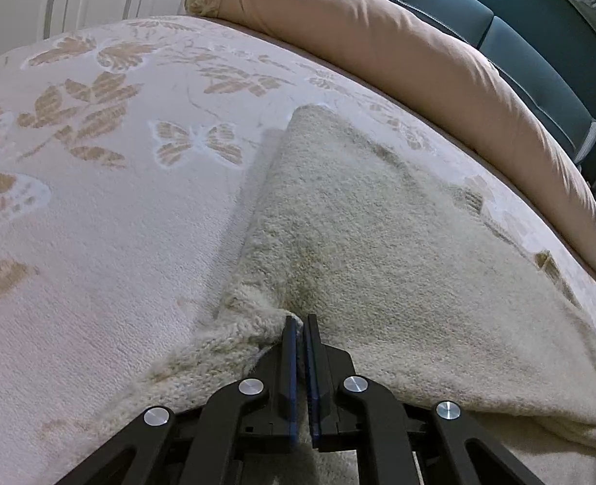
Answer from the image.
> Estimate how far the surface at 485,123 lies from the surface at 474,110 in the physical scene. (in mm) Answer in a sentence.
As the crow flies, the surface at 474,110 to the surface at 485,123 is 38 mm.
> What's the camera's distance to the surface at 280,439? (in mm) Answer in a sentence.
The camera is separated from the surface at 280,439 by 60 mm.
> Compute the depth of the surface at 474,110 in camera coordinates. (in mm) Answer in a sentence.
In camera coordinates, the surface at 474,110 has a depth of 505 mm.
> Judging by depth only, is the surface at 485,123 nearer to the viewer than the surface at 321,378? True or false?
False.
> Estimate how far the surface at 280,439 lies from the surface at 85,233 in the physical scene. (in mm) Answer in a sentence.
distance from the surface at 85,233 to the surface at 280,439 is roughly 113 mm
